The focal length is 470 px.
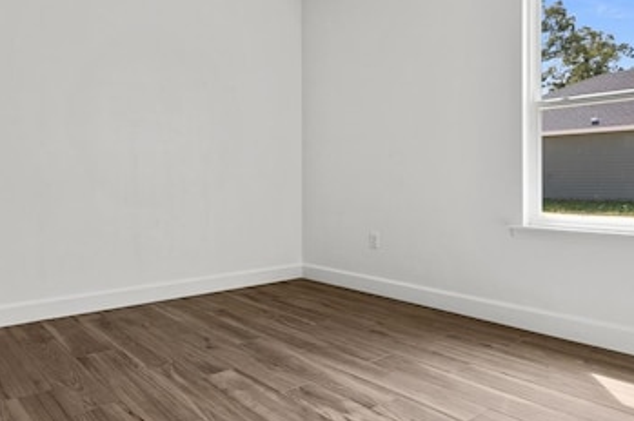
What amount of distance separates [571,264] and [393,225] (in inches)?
44.5

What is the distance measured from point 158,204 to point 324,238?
152cm

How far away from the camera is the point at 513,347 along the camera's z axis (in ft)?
9.28

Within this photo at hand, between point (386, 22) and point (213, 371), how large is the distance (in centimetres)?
281

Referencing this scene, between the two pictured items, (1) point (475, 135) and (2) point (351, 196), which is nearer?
(1) point (475, 135)

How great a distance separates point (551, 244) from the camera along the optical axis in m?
3.05

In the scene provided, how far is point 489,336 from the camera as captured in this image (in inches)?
118

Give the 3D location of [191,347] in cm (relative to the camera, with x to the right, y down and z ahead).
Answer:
(-68, 72, 246)

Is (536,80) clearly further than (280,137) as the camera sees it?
No

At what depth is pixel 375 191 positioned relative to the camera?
12.6 feet

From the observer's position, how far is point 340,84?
400 centimetres

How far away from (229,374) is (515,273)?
1892 mm

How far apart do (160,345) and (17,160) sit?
1.41 metres

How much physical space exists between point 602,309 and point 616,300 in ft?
0.28

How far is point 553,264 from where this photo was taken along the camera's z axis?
3.05 meters

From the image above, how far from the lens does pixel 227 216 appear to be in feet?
12.4

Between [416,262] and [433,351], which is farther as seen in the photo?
[416,262]

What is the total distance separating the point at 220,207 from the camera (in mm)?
3707

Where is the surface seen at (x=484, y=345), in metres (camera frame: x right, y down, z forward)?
(0.83, 0.70, 2.83)

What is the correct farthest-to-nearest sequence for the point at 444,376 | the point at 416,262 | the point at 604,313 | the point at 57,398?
the point at 416,262
the point at 604,313
the point at 444,376
the point at 57,398

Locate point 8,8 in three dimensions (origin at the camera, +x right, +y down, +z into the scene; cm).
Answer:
(-184, -122, 242)

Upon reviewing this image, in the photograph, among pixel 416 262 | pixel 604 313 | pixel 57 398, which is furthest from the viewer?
pixel 416 262

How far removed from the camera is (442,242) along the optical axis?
3.51 metres
